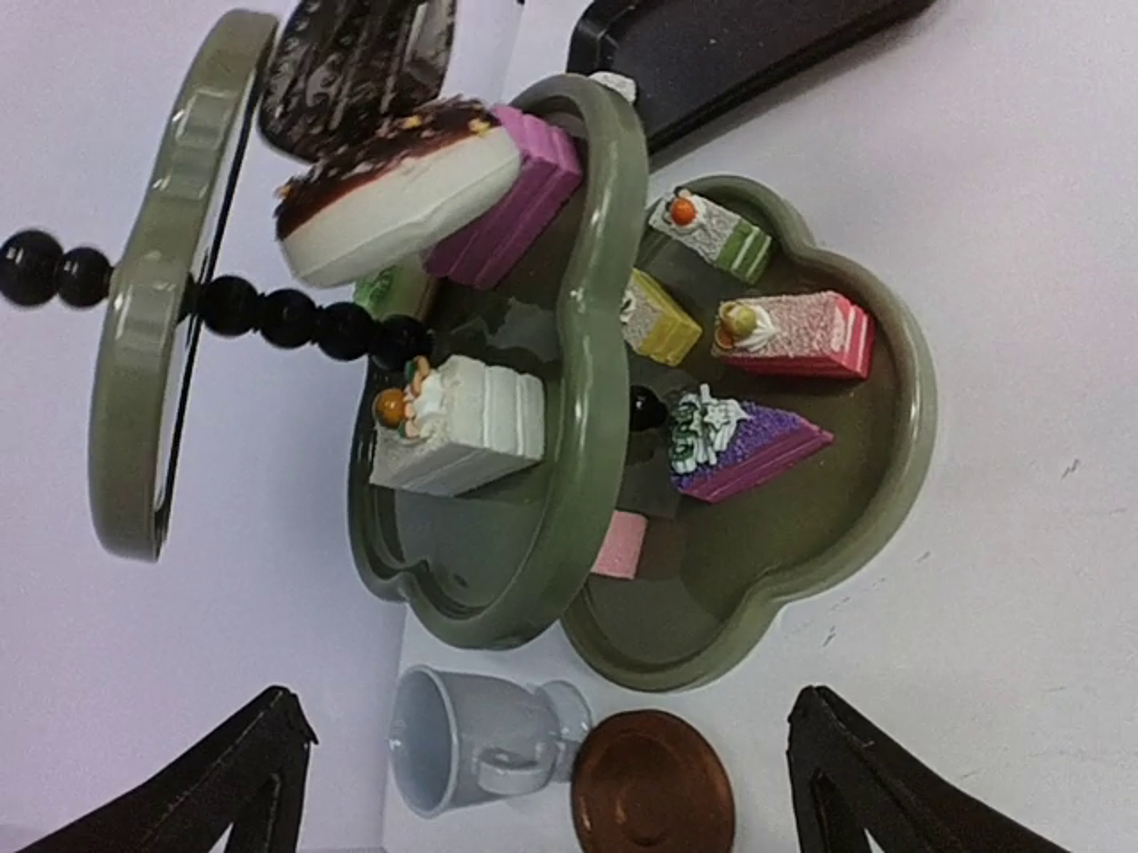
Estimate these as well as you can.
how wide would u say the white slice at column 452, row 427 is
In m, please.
0.040 m

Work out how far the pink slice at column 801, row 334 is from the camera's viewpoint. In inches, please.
8.9 in

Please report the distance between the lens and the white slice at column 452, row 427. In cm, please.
16.4 cm

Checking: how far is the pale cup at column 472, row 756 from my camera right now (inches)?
10.2 in

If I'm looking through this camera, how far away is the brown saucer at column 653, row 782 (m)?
0.261 m

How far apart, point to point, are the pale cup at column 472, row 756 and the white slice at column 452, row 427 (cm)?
18.7 cm

